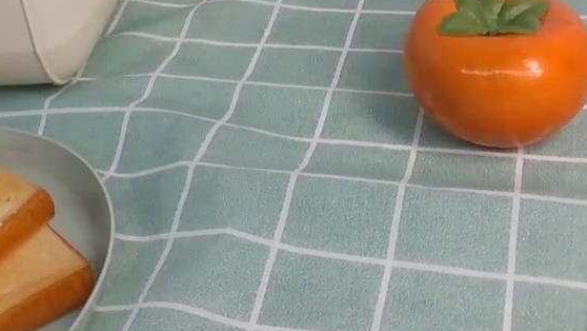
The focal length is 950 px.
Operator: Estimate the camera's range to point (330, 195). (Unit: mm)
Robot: I'd say 430 millimetres.
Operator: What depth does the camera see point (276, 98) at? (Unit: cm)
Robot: About 50.4 centimetres.
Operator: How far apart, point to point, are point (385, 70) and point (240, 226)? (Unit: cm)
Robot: They're about 13.9 centimetres apart.
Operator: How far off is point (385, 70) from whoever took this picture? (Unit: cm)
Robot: It's about 51.3 centimetres away.
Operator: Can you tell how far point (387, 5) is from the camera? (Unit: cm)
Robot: 56.3 centimetres, roughly.
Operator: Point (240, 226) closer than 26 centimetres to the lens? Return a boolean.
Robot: false
